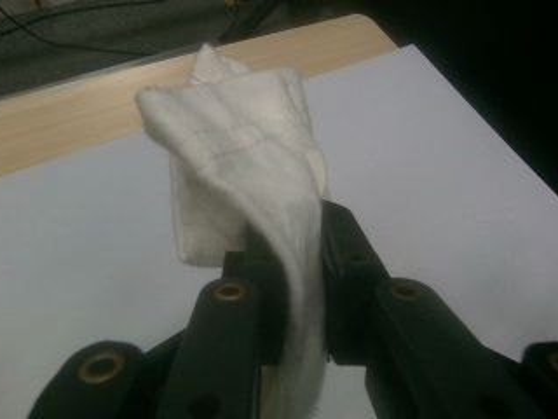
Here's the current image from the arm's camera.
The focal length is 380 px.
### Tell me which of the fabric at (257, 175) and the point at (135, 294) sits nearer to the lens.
The fabric at (257, 175).

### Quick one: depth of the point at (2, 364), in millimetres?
~260 mm.

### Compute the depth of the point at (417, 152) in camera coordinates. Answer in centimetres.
~46.0 cm.

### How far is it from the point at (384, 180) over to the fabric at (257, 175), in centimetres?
~36.0 cm.

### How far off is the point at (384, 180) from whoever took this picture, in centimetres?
~42.7 cm.

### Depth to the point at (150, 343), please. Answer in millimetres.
~293 mm.

